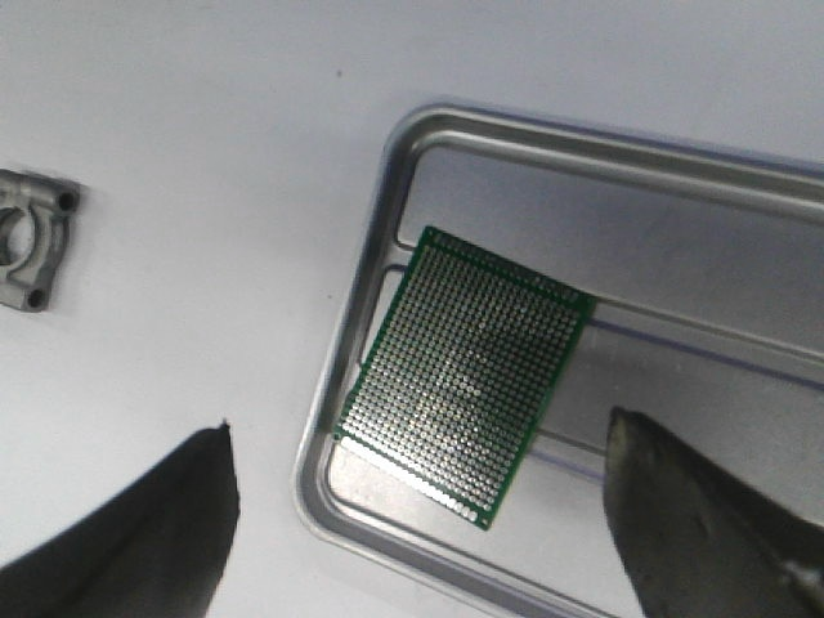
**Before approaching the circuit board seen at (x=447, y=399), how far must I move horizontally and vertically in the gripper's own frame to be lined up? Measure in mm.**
10 millimeters right, 28 millimeters down

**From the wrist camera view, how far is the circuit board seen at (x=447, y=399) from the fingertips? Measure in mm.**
79 millimeters

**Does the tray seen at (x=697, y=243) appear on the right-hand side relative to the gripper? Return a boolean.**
True

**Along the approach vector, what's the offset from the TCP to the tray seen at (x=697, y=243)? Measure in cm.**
7.2 centimeters

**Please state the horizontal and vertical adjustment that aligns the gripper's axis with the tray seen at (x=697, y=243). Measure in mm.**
79 millimeters right, 22 millimeters up

